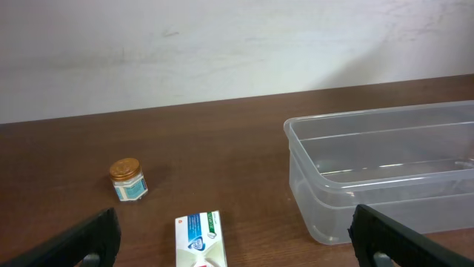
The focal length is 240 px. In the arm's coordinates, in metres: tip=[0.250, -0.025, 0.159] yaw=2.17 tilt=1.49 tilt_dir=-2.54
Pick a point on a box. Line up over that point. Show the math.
Box: pixel (200, 240)
Where the gripper would land: below the image
Error right in the image ≈ -0.046 m
Error up in the image ≈ 0.093 m
Image right, in the arm's axes = (cos(yaw), sin(yaw)) = (cos(2.17), sin(2.17)) = (-0.564, 0.826)
Image up, in the arm's axes = (-sin(yaw), cos(yaw)) = (-0.826, -0.564)
Move = error right × image right + error up × image up = -0.046 × (-0.564, 0.826) + 0.093 × (-0.826, -0.564) = (-0.051, -0.090) m
Goal = tip + move = (0.250, -0.025) + (-0.051, -0.090) = (0.199, -0.115) m
Length of the move = √((-0.051)² + (-0.090)²) = 0.103 m
Lined up to begin with (within 0.02 m)? 0.103 ≥ 0.02, so no
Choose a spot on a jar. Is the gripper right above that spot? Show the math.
Jar: pixel (127, 178)
Where the gripper would land: below the image
Error right in the image ≈ -0.152 m
Error up in the image ≈ 0.179 m
Image right, in the arm's axes = (cos(yaw), sin(yaw)) = (cos(2.17), sin(2.17)) = (-0.564, 0.826)
Image up, in the arm's axes = (-sin(yaw), cos(yaw)) = (-0.826, -0.564)
Move = error right × image right + error up × image up = -0.152 × (-0.564, 0.826) + 0.179 × (-0.826, -0.564) = (-0.062, -0.227) m
Goal = tip + move = (0.250, -0.025) + (-0.062, -0.227) = (0.188, -0.252) m
Length of the move = √((-0.062)² + (-0.227)²) = 0.235 m
Lined up (within 0.02 m)? 0.235 ≥ 0.02, so no
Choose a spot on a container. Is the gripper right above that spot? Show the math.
Container: pixel (386, 159)
Where the gripper would land: below the image
Error right in the image ≈ 0.210 m
Error up in the image ≈ 0.215 m
Image right, in the arm's axes = (cos(yaw), sin(yaw)) = (cos(2.17), sin(2.17)) = (-0.564, 0.826)
Image up, in the arm's axes = (-sin(yaw), cos(yaw)) = (-0.826, -0.564)
Move = error right × image right + error up × image up = 0.210 × (-0.564, 0.826) + 0.215 × (-0.826, -0.564) = (-0.296, 0.052) m
Goal = tip + move = (0.250, -0.025) + (-0.296, 0.052) = (-0.046, 0.027) m
Length of the move = √((-0.296)² + 0.052²) = 0.301 m
Lined up (within 0.02 m)? 0.301 ≥ 0.02, so no
